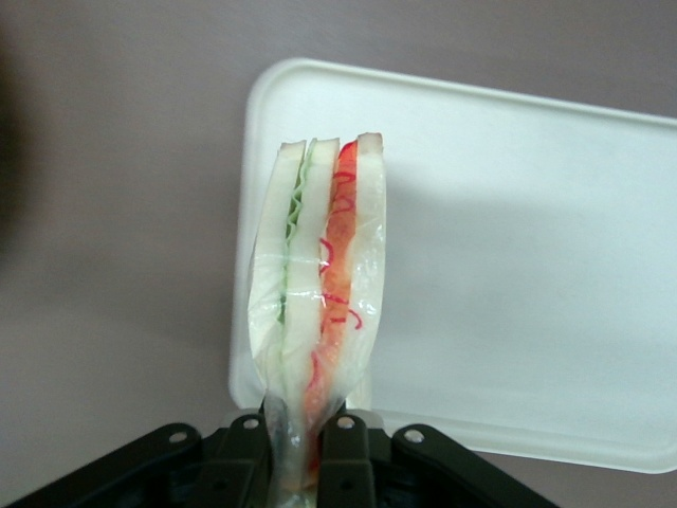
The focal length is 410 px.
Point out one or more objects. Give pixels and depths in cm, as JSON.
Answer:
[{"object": "sandwich", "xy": [317, 286], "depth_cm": 14.3}]

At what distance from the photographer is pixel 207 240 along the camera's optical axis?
0.954 ft

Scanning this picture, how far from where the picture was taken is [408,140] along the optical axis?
0.863 ft

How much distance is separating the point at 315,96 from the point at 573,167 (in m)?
0.173

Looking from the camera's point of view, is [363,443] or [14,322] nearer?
[363,443]

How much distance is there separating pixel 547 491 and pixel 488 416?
9.8 cm

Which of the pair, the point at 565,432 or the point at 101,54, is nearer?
the point at 101,54

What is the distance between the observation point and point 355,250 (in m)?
0.150

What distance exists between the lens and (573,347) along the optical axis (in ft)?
1.013

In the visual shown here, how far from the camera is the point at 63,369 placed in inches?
13.01

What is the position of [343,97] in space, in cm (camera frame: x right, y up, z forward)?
(0.1, 10.1, 25.6)

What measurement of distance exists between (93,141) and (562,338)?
0.359 m

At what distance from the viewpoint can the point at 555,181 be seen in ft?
0.880

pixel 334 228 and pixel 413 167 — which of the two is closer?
pixel 334 228

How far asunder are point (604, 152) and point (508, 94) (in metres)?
0.075

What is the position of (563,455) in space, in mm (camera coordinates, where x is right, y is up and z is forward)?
(186, -164, 341)

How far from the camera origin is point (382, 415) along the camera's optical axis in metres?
0.334

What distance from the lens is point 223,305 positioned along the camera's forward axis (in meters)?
0.307
